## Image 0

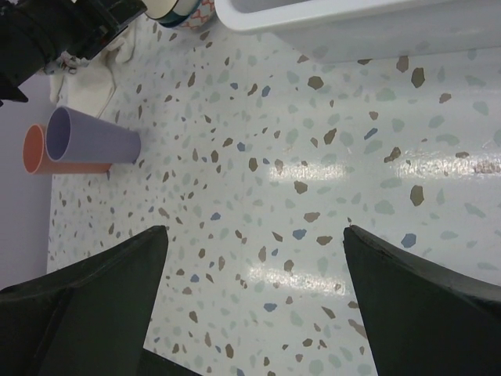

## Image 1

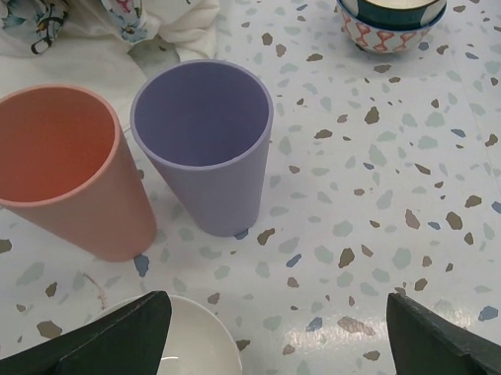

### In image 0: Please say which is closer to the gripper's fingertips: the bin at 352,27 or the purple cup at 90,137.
The bin

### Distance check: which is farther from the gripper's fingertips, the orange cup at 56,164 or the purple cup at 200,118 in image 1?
The orange cup

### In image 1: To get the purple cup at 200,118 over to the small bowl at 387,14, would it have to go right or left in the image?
Right

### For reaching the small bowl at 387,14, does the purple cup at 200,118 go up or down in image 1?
Up

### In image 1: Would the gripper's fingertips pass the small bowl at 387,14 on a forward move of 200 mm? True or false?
False

